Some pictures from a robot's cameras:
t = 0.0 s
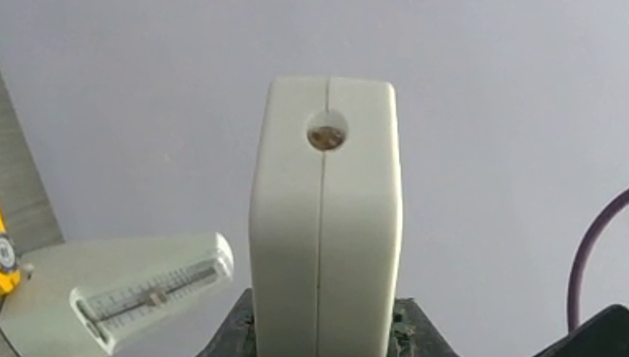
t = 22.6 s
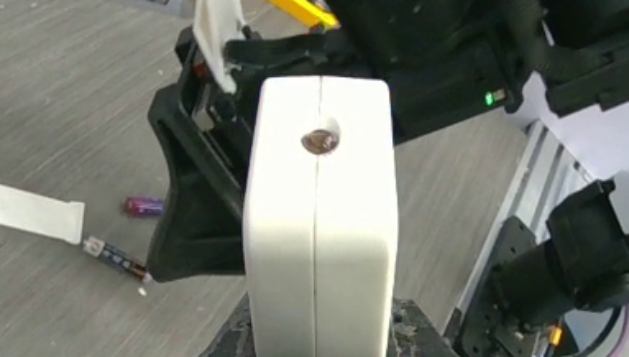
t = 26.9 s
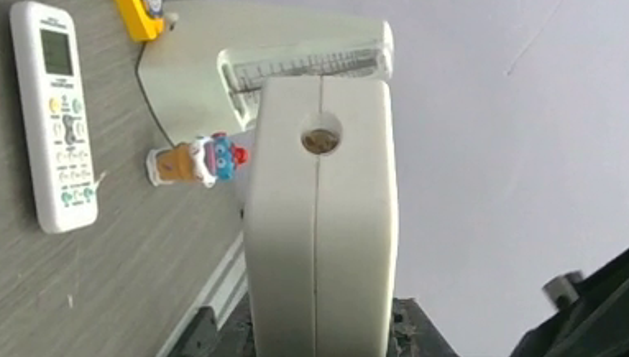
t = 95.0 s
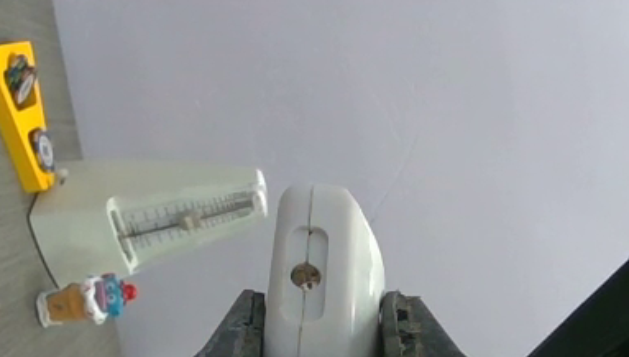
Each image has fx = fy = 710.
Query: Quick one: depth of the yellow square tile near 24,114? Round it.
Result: 61cm
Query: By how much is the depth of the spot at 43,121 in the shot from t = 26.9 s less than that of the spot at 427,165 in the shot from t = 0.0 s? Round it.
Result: 41cm
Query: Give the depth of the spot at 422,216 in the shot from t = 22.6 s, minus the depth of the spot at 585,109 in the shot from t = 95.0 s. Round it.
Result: -23cm
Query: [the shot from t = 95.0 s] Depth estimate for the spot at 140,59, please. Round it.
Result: 83cm
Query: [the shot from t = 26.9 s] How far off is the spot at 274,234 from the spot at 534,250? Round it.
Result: 77cm
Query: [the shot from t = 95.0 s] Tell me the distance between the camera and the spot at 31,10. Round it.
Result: 72cm
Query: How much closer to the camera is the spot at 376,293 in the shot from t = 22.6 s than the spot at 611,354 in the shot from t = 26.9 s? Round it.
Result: 11cm
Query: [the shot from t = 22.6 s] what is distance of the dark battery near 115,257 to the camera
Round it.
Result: 41cm
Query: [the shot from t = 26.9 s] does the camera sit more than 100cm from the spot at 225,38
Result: no
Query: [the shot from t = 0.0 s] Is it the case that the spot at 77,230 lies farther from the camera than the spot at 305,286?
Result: yes
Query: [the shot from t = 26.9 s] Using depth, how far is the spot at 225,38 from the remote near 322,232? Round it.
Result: 52cm
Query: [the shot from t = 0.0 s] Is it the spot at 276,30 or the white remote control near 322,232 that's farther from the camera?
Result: the spot at 276,30
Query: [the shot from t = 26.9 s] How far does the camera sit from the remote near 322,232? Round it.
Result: 9cm
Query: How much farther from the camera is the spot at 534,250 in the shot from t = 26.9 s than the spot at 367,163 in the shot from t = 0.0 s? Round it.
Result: 71cm
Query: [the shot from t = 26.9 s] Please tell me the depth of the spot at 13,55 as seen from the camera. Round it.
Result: 42cm
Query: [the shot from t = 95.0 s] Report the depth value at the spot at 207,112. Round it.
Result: 84cm
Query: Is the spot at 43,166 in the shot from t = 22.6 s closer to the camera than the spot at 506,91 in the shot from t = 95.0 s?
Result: yes
